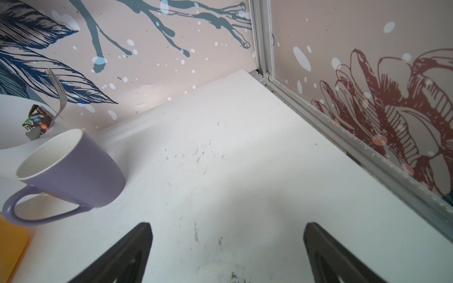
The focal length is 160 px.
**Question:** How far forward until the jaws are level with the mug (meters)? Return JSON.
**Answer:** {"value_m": 0.101}

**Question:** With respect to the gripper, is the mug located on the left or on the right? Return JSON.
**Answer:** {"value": "left"}

